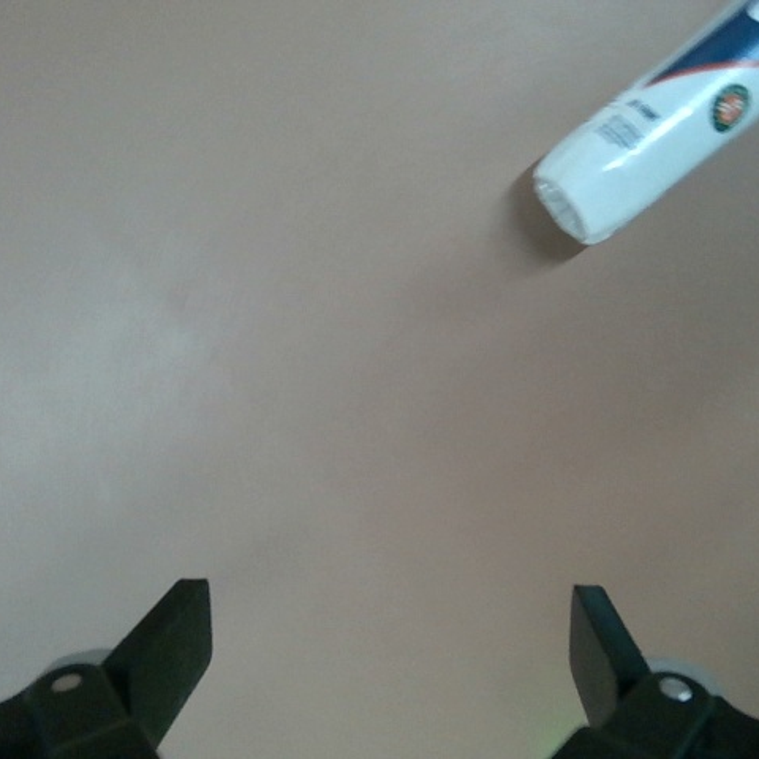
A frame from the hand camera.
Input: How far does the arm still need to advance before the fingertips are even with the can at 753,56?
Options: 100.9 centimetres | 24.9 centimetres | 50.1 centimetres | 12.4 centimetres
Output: 24.9 centimetres
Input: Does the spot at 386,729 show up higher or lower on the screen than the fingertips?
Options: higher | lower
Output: lower
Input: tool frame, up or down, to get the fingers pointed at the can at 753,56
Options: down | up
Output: up
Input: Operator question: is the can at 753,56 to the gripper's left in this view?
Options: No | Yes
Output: No
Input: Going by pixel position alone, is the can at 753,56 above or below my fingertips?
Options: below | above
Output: above
